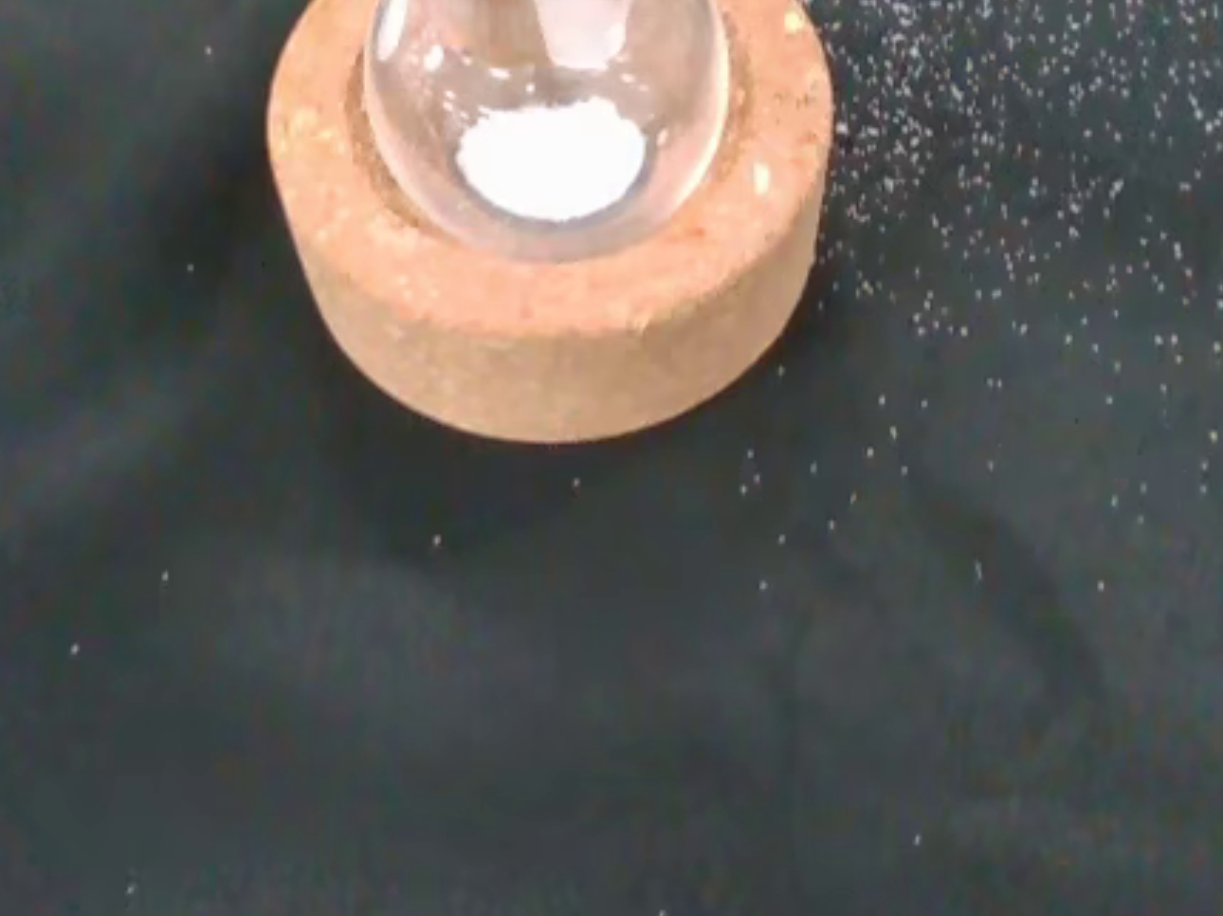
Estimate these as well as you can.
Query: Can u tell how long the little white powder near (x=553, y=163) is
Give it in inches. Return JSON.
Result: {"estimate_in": 1.0}
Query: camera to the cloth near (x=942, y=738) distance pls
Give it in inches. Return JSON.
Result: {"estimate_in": 8.9}
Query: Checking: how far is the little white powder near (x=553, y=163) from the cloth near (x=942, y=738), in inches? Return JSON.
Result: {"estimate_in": 3.6}
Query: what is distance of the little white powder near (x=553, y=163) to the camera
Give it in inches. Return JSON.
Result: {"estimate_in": 9.0}
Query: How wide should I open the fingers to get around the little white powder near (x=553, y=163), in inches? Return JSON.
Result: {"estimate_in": 0.6}
